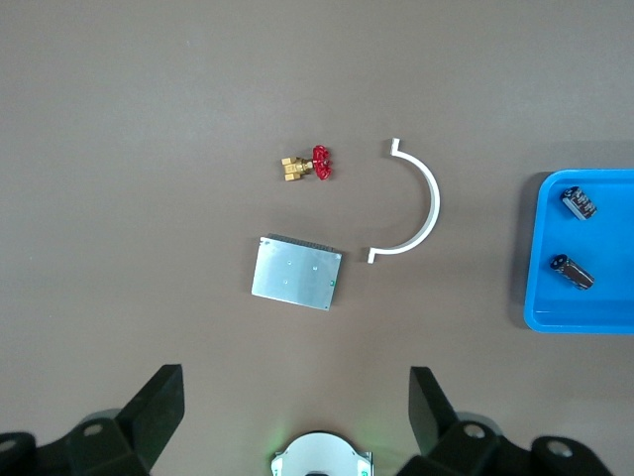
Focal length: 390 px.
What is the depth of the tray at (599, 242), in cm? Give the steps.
True size: about 26.1 cm
Edges: (579, 170), (579, 332)
Apparent size = 332 - 170 = 162 px
Depth = focal length * true size / apparent size = 390 * 26.1 / 162 = 62.8 cm
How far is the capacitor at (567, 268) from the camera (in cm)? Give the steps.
True size: about 6.9 cm
Edges: (554, 258), (590, 285)
Apparent size = sqrt((590 - 554)^2 + (285 - 258)^2) = 45 px
Depth = focal length * true size / apparent size = 390 * 6.9 / 45 = 59.8 cm
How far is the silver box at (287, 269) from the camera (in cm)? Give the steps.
True size: about 12.8 cm
Edges: (257, 263), (335, 280)
Apparent size = sqrt((335 - 257)^2 + (280 - 263)^2) = 80 px
Depth = focal length * true size / apparent size = 390 * 12.8 / 80 = 62.4 cm
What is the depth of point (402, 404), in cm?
70.3
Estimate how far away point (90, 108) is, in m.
0.61
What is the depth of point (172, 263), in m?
0.66
